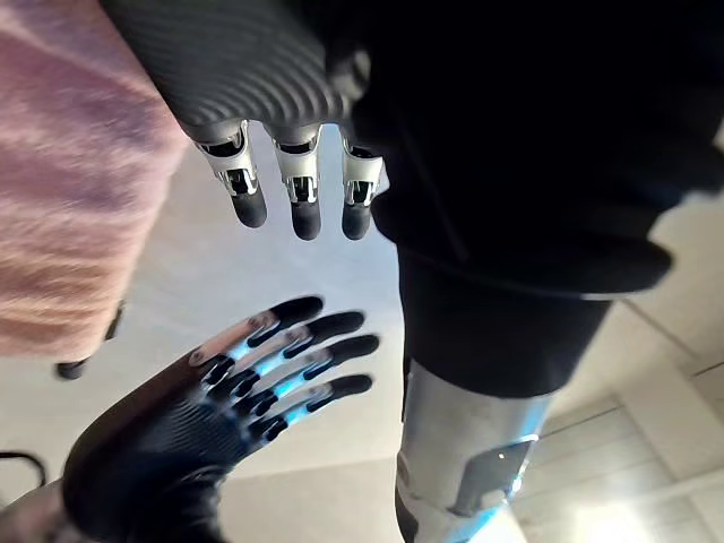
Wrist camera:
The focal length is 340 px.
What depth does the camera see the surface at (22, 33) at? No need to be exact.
119mm

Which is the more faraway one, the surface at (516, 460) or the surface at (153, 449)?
The surface at (153, 449)

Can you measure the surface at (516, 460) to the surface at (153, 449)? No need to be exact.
125mm

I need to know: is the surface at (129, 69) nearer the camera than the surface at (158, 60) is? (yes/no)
No

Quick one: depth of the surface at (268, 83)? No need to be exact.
66mm

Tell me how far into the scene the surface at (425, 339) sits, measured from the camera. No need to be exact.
75mm

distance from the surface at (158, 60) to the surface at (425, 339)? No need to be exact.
75mm

